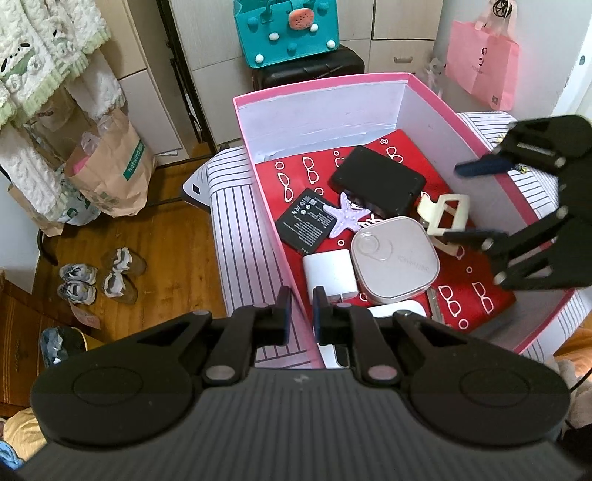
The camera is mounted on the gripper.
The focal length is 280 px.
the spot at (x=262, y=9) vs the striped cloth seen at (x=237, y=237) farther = spot at (x=262, y=9)
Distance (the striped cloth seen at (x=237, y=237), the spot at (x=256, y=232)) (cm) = 2.1
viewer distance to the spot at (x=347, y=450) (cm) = 3.8
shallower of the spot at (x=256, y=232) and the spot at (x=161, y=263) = spot at (x=256, y=232)
